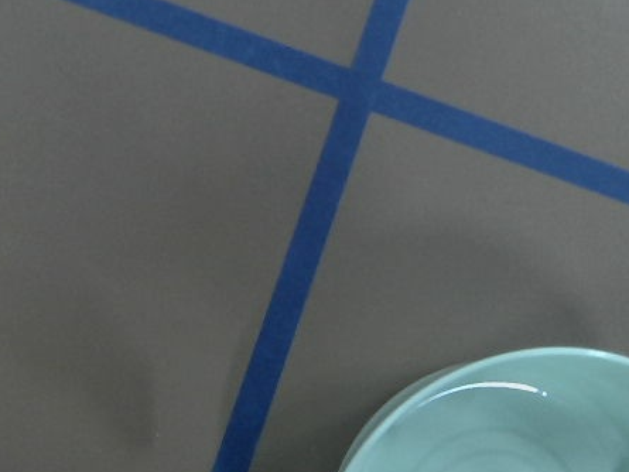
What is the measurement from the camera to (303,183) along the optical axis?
196mm

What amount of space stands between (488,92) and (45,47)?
132 millimetres

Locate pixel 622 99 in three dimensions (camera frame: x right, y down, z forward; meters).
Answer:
(0.097, -0.043, 0.206)

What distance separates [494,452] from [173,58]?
0.151 metres

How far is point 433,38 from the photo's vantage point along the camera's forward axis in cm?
20.1

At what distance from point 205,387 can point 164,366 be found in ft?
0.044

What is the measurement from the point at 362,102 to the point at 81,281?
98 mm

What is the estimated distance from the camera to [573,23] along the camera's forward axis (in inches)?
8.10

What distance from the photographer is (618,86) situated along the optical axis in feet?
0.677

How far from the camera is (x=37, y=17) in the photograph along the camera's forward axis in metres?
0.190

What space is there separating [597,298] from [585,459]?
0.048 meters

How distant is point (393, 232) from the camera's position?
199 millimetres

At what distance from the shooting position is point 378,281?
198 mm

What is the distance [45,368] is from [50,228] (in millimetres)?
40

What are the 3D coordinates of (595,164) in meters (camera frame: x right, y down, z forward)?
(0.087, -0.022, 0.204)

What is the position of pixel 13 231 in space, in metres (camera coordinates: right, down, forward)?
(-0.086, -0.001, 0.188)

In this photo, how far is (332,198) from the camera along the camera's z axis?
197 millimetres

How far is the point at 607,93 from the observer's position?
206 mm
